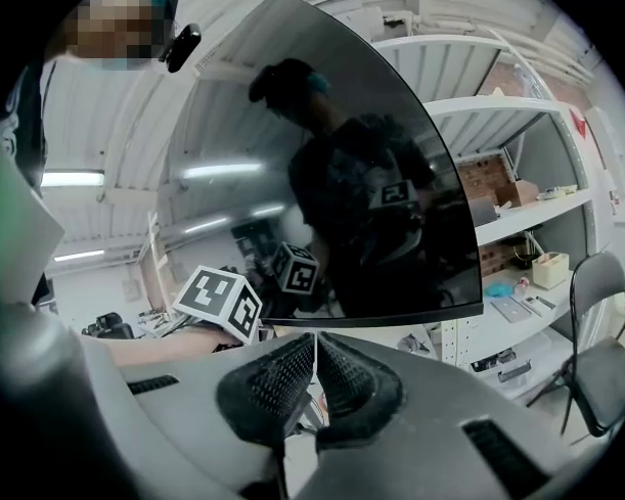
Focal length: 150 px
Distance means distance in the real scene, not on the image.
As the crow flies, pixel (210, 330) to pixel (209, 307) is 4.0 cm.
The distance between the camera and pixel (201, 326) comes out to 14.6 cm.
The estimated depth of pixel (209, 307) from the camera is 13.4 cm.
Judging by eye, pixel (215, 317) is 12.8 cm from the camera.
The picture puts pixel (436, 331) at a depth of 57.0 cm.
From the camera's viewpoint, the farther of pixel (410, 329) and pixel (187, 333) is pixel (410, 329).
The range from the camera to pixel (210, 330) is 14.7 cm.
